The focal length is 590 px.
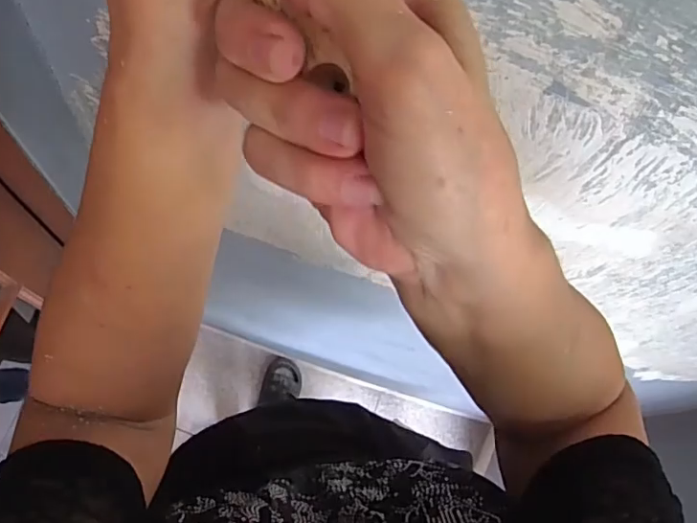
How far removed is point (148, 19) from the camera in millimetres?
152

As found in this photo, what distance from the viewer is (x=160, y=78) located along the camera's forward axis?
6.50 inches

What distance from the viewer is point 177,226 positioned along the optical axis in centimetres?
21.1

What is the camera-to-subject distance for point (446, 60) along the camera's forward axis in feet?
0.43

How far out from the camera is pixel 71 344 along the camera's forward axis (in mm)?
236

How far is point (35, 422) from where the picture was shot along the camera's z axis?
253mm

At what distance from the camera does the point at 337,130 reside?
0.14m

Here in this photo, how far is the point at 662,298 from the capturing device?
0.50 m

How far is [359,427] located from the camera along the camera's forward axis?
0.45 metres
